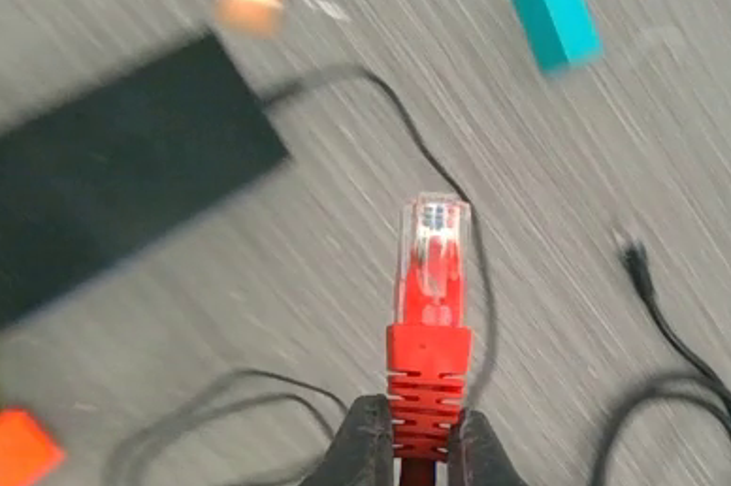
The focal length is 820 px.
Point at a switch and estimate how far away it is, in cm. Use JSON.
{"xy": [97, 198], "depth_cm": 31.5}
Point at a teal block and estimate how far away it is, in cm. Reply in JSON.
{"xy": [554, 14], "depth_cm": 42.3}
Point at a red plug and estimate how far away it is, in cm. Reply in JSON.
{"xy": [430, 311], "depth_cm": 12.8}
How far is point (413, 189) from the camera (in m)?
0.406
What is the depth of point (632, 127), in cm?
47.3
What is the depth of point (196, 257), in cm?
35.6
